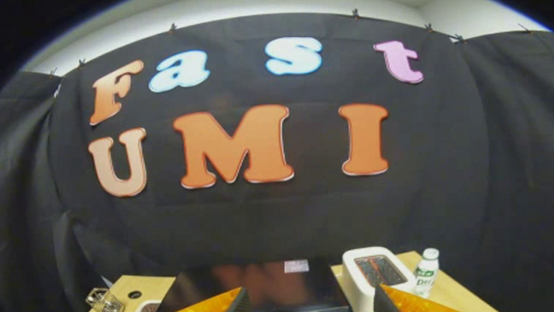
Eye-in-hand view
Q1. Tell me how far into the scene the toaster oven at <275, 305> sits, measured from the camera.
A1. Somewhere near 320 mm.

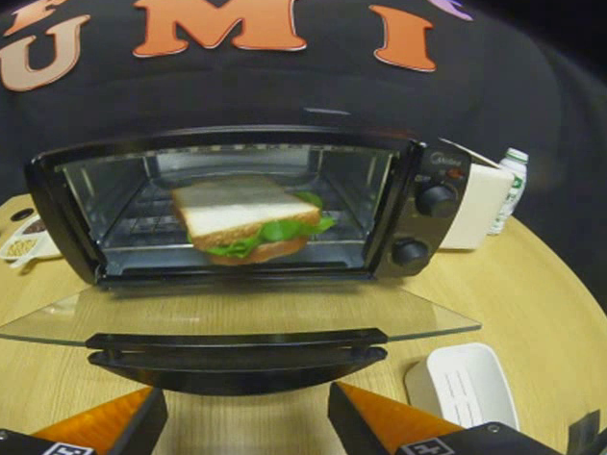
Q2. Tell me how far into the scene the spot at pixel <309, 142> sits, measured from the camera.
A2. Somewhere near 227 mm.

